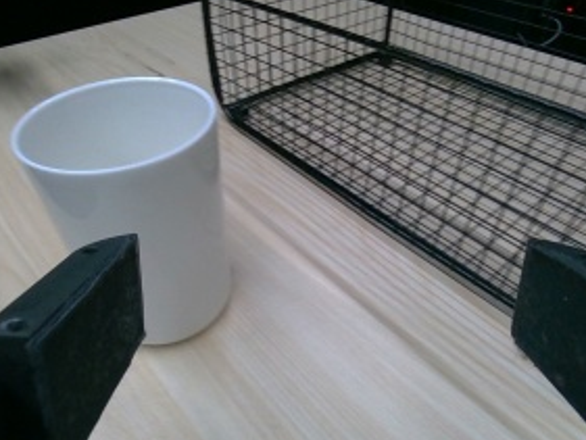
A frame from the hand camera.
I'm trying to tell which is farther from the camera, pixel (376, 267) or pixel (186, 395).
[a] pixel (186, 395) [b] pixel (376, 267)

b

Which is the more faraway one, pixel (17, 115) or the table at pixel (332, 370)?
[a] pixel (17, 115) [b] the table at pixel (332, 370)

a

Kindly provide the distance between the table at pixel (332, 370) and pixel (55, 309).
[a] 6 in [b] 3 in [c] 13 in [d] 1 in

a

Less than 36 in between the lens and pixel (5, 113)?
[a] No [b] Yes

b

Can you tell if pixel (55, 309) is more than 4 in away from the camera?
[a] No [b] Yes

a

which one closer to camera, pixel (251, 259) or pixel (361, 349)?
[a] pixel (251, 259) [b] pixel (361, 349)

b

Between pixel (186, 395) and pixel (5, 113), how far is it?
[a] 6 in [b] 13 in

b

